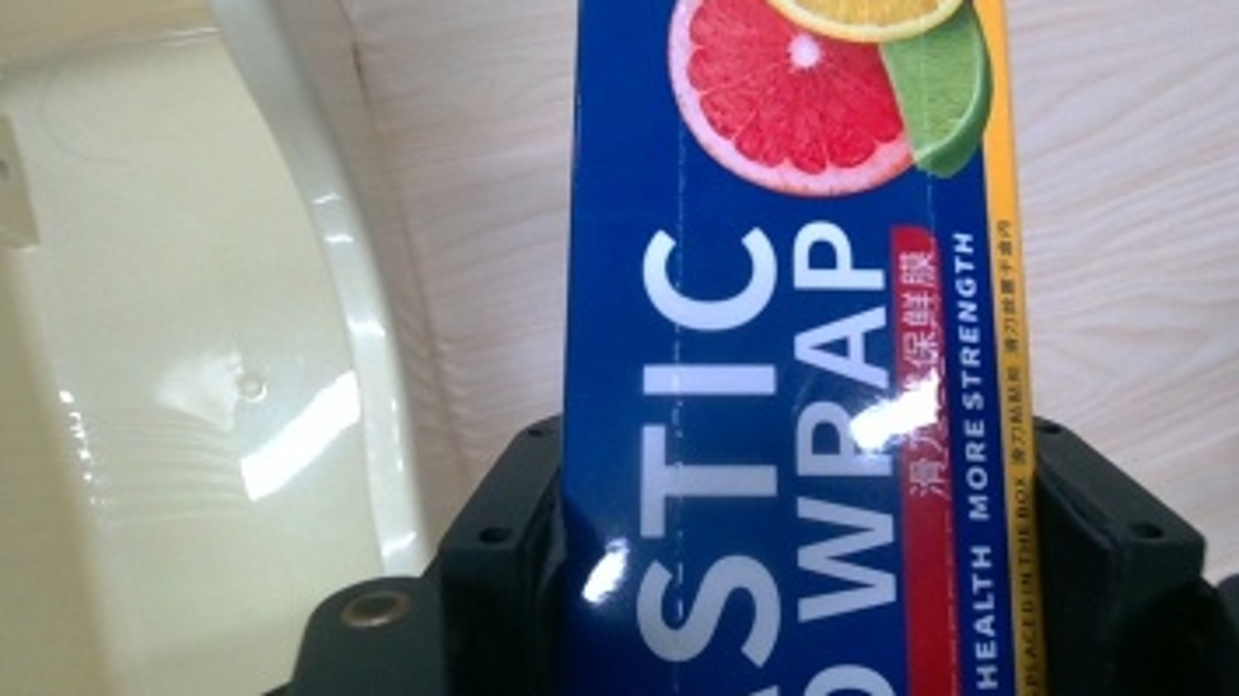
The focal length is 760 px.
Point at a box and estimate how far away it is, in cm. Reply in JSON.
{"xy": [803, 652], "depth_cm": 8.1}
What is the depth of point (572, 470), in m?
0.085
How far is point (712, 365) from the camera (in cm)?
8.7
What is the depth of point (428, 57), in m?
0.311
